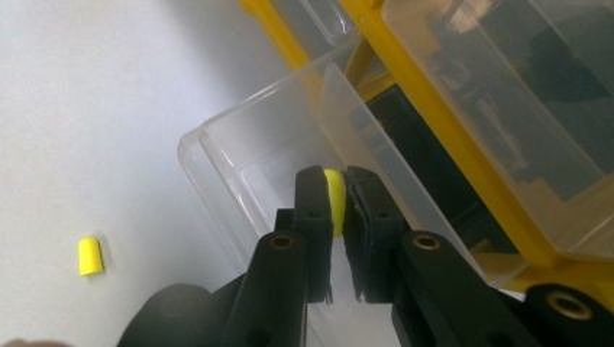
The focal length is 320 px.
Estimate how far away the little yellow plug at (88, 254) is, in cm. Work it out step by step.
Actual size ≈ 2.4 cm
Edge pixels: (85, 238), (92, 274)
Apparent size = √((92 - 85)² + (274 - 238)²) = 37 px
Depth = focal length · actual size / apparent size = 320 · 2.4 / 37 = 20.8 cm
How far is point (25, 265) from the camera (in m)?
0.206
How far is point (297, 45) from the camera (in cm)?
22.6
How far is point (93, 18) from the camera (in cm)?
24.8
